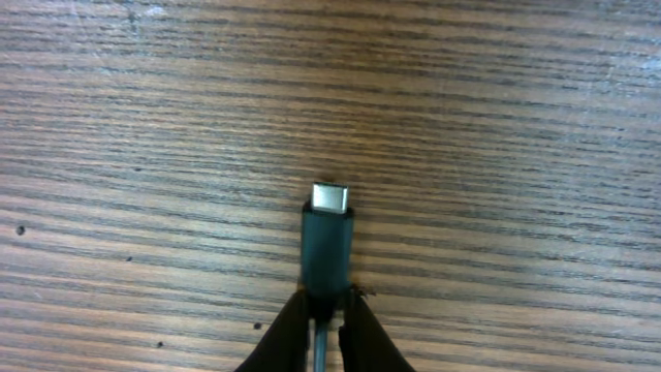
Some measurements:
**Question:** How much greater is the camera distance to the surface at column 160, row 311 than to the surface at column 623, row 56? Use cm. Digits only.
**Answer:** 3.9

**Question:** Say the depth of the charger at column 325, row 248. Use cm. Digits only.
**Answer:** 8.3

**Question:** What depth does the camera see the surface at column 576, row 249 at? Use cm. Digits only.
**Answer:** 8.2

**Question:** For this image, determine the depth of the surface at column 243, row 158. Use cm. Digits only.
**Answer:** 7.7

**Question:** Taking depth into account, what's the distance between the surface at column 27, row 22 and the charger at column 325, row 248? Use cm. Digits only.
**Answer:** 7.9

